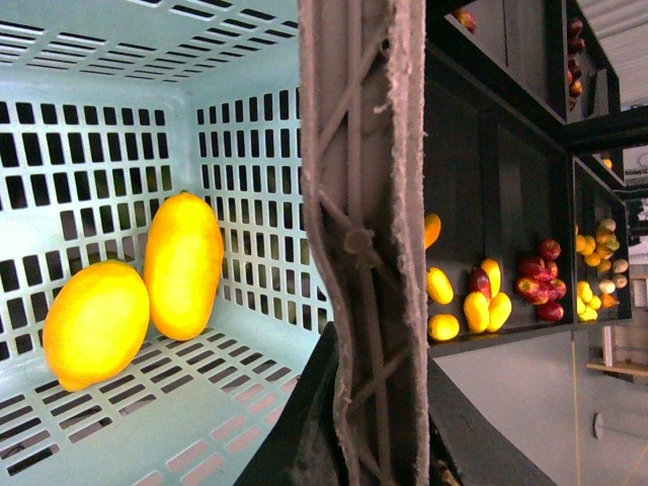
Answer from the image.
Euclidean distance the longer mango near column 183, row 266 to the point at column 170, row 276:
12 mm
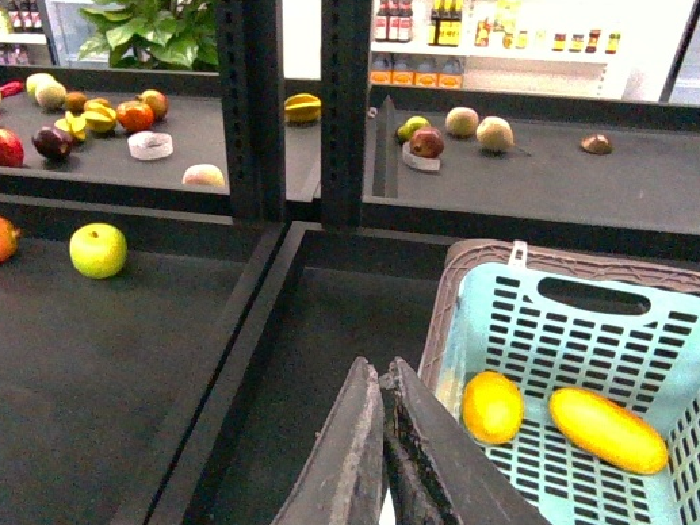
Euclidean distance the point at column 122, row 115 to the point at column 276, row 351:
924 mm
